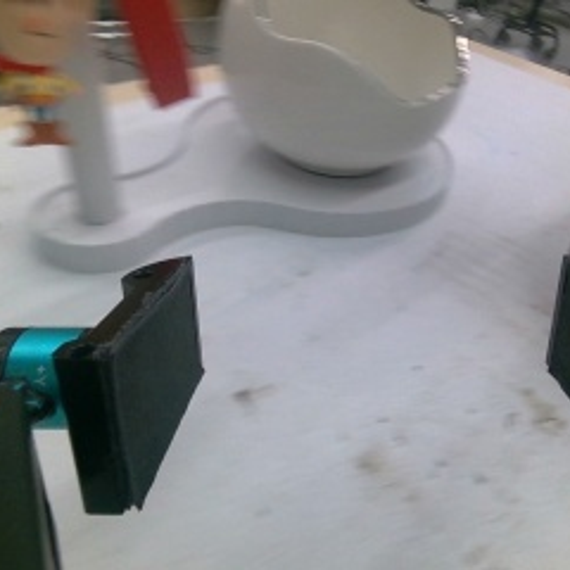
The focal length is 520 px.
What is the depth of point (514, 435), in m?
0.193
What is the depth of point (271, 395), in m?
0.193
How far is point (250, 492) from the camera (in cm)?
16.3
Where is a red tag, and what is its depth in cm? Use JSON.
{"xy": [157, 34], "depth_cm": 17.7}
